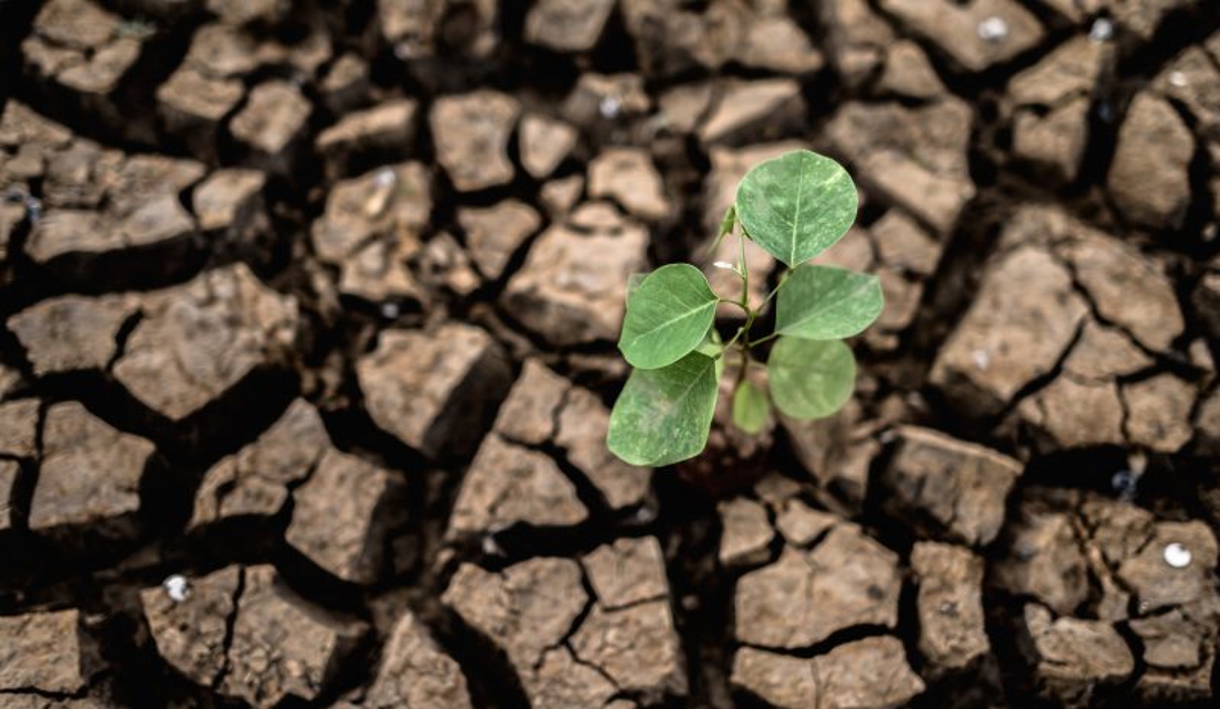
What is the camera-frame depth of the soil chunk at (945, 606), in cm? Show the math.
Edge pixels: (945, 543), (955, 669)
Real size across the view: about 3.3 cm
Apparent size = sqrt((955 - 945)^2 + (669 - 543)^2) = 126 px
Focal length: about 2320 px
Distance from the camera = focal length * real size / apparent size = 2320 * 3.3 / 126 = 60.8 cm
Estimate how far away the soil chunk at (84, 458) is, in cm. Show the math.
Edge pixels: (74, 401), (74, 523)
Real size across the view: about 3.2 cm
Apparent size = 523 - 401 = 122 px
Distance from the camera = focal length * real size / apparent size = 2320 * 3.2 / 122 = 60.9 cm
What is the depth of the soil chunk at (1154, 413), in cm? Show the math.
Edge pixels: (1165, 374), (1165, 453)
Real size across the view: about 2.1 cm
Apparent size = 453 - 374 = 79 px
Distance from the camera = focal length * real size / apparent size = 2320 * 2.1 / 79 = 61.7 cm
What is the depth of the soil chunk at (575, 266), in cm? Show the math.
Edge pixels: (623, 216), (544, 340)
Real size across the view: about 4.1 cm
Apparent size = sqrt((623 - 544)^2 + (340 - 216)^2) = 147 px
Distance from the camera = focal length * real size / apparent size = 2320 * 4.1 / 147 = 64.7 cm
